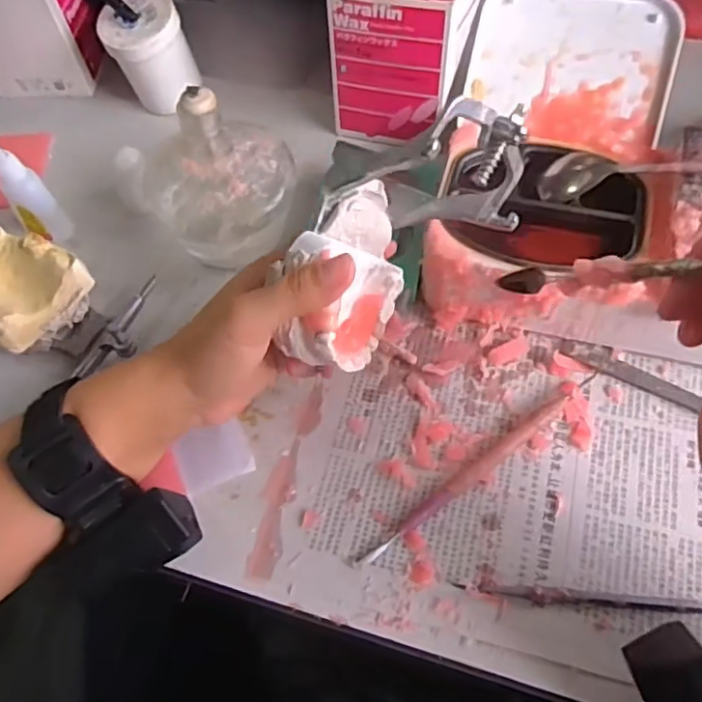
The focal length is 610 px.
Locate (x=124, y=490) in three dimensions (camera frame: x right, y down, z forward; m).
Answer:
(-0.113, 0.070, 0.297)

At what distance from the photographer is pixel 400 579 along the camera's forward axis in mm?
303

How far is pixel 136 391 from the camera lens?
286 mm

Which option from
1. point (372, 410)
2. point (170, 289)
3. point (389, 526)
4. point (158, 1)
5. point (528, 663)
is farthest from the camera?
point (158, 1)

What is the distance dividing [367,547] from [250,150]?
9.39 inches

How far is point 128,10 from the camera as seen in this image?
44.7 centimetres

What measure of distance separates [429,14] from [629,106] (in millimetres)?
141

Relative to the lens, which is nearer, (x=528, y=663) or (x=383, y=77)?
(x=528, y=663)

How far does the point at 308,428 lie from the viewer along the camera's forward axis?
350 mm

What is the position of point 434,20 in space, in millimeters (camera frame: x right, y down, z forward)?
(49, -197, 385)

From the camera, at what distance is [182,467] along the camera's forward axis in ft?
1.10

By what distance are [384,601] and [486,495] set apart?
3.05 inches

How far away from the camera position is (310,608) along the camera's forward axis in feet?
0.98

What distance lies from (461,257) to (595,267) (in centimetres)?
10.3

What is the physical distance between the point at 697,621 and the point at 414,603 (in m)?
0.14

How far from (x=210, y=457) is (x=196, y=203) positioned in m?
0.15

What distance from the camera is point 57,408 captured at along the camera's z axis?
28.9 centimetres

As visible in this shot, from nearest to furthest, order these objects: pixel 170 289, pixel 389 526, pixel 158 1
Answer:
pixel 389 526
pixel 170 289
pixel 158 1

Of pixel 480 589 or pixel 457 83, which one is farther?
pixel 457 83

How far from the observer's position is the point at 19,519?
0.936 feet

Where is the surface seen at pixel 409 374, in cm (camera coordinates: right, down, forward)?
(3.5, 1.5, 36.4)

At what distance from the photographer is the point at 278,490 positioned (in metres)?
0.33

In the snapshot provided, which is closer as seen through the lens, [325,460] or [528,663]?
[528,663]
